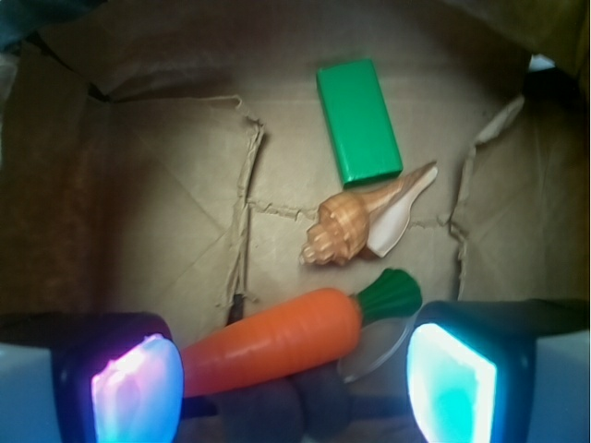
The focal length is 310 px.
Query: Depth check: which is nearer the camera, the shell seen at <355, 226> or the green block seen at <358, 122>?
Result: shell
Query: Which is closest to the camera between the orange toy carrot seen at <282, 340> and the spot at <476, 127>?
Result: orange toy carrot seen at <282, 340>
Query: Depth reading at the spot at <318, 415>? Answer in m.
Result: 0.121
